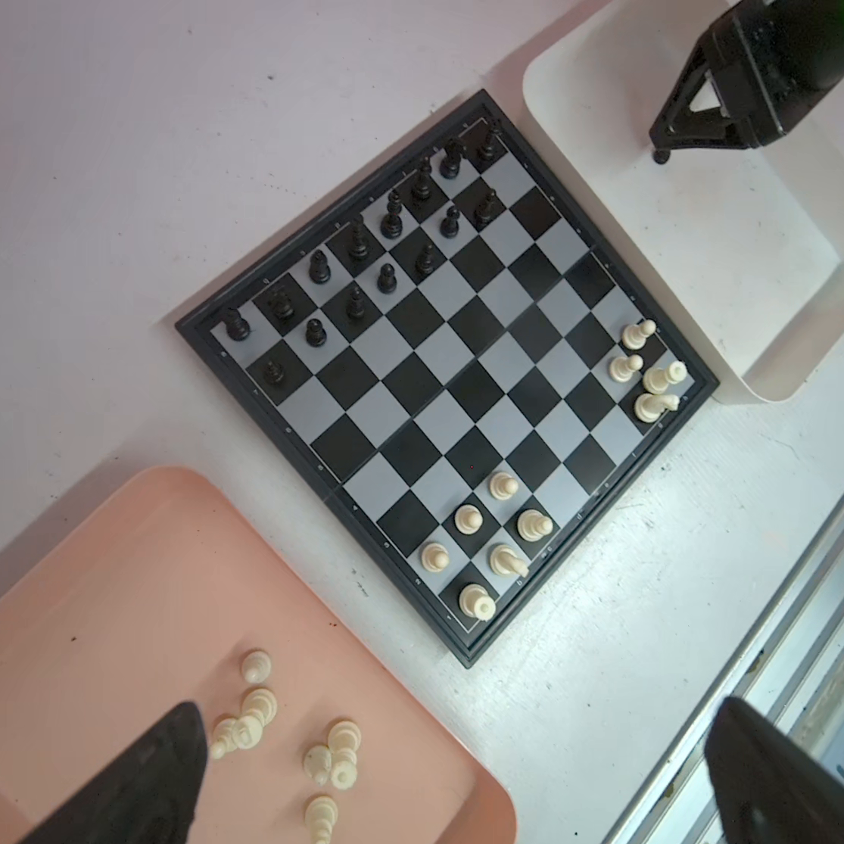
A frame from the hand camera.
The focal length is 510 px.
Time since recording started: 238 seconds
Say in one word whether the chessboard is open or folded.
Open
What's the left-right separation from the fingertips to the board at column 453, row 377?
Right by 0.5 centimetres
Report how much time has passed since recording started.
238 seconds
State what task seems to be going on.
Chess pieces seem to be getting set up on a board.
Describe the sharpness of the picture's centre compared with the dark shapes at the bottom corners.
The centre is fairly sharp, while the dark shapes at the bottom corners are blurry.
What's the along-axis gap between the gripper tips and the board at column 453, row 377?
23.8 centimetres
